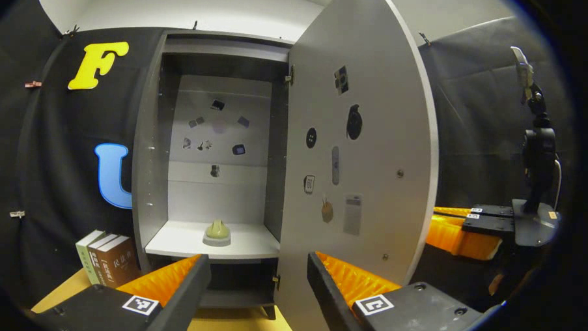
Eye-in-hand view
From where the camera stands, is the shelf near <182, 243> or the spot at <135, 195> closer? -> spot at <135, 195>
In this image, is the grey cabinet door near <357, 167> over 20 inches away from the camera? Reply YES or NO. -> NO
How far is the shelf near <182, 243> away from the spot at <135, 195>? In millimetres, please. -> 189
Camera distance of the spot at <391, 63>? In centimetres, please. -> 19.7
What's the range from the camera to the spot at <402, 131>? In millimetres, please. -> 195
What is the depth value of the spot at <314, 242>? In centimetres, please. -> 34.0
